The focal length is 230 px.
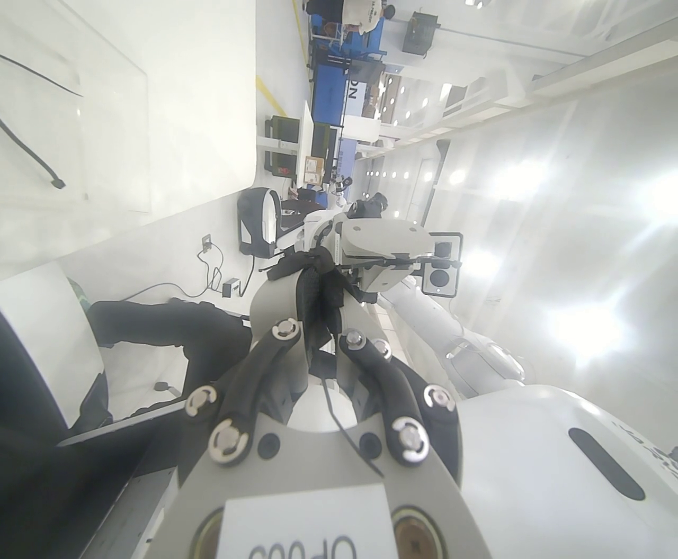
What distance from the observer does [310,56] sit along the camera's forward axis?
191.48 inches

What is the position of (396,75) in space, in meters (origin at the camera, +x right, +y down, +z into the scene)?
(1.680, -4.815, 5.640)

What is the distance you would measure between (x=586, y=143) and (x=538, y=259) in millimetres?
1870

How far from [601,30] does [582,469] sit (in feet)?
22.11

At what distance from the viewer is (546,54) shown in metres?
4.28

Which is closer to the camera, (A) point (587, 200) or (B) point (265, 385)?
(B) point (265, 385)

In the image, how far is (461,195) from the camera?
213.79 inches

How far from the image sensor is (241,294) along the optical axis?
2528 mm

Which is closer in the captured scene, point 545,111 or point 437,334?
point 437,334

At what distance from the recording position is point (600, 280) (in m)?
3.36

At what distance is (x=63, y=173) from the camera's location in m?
0.15

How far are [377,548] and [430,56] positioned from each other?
6.72 meters

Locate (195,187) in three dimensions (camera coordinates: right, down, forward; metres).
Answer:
(-0.170, -0.118, 0.307)

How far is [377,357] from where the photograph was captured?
8.5 cm

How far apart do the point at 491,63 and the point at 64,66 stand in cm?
685.7

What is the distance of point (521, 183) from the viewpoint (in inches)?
175.75

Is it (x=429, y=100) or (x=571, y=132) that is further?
(x=429, y=100)
